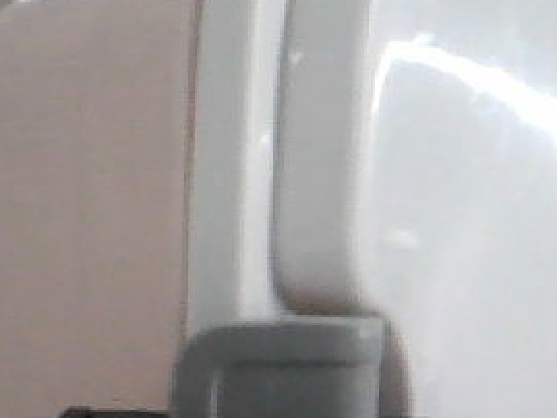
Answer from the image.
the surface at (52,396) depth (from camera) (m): 0.135
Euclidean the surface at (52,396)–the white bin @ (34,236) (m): 0.022
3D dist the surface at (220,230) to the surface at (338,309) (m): 0.017
